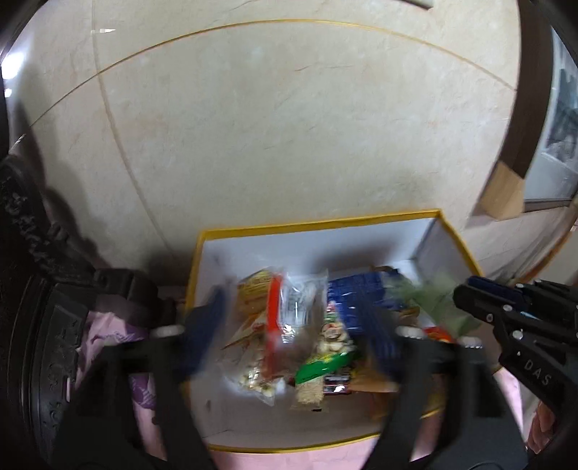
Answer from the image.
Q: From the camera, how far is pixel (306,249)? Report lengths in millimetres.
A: 283 mm.
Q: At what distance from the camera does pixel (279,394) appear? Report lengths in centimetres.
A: 21.2 cm.
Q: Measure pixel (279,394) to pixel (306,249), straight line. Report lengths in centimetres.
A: 19.0 cm.
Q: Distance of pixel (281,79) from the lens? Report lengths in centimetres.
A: 14.7 cm.
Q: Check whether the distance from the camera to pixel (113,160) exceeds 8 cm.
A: Yes.
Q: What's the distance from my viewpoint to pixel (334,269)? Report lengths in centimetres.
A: 32.5 cm.
